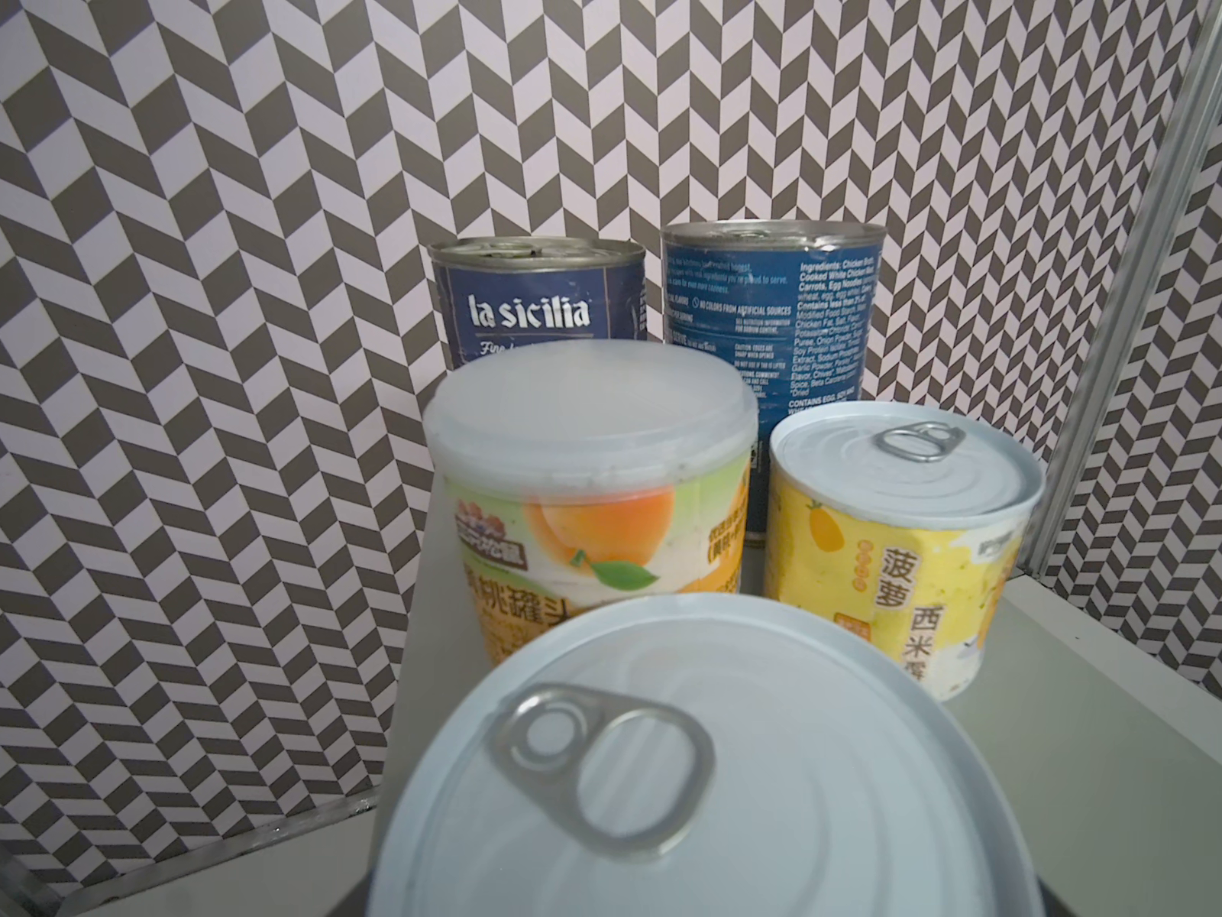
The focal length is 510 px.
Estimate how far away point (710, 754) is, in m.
0.073
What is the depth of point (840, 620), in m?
0.147
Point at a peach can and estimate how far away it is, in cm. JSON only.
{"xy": [592, 441], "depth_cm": 9.7}
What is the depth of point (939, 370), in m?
0.590
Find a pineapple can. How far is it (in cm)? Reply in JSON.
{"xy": [902, 498], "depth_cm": 13.4}
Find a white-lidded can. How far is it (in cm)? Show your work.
Pixel: (699, 759)
Opposite edges: (425, 755), (977, 755)
Size in pixels = 977 - 425 = 552 px
Physical size ≈ 7.8 cm
Distance from the camera = focal length × physical size / size in pixels = 510 × 7.8 / 552 = 7.2 cm
